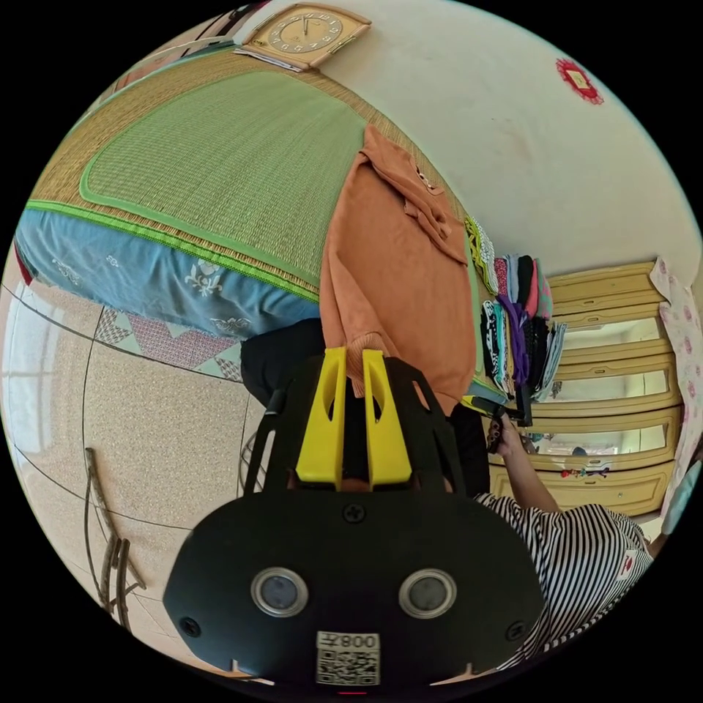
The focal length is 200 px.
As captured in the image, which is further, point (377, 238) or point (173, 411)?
point (173, 411)

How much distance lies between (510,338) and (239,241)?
1021 millimetres

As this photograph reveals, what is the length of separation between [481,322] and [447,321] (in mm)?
442

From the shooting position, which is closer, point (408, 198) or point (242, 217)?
point (242, 217)

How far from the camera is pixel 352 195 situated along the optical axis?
0.352 meters

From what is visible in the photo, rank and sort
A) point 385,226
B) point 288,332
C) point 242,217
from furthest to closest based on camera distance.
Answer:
point 385,226
point 288,332
point 242,217

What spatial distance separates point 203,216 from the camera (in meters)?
0.180

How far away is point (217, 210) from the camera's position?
7.55 inches

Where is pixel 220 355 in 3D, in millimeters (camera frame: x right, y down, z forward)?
(-511, -13, 685)

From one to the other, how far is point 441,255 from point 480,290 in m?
0.464

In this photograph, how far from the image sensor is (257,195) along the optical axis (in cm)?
22.8

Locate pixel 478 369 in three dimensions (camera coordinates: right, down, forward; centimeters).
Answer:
(48.6, 4.1, 72.1)

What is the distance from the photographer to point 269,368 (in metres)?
0.332

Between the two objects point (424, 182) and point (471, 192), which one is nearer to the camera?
point (424, 182)

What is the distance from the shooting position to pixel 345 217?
1.017 feet

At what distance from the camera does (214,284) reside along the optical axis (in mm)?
227

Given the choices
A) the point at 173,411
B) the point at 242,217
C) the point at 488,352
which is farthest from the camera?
the point at 488,352

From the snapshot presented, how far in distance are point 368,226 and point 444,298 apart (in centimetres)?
30.9

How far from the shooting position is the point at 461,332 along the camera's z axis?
1.973 feet

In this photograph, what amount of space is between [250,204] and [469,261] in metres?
0.941

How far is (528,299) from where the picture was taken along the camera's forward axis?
1006mm

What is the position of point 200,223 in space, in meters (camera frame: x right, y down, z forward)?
(-0.193, -0.168, 0.179)

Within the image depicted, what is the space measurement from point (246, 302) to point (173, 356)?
0.566 m
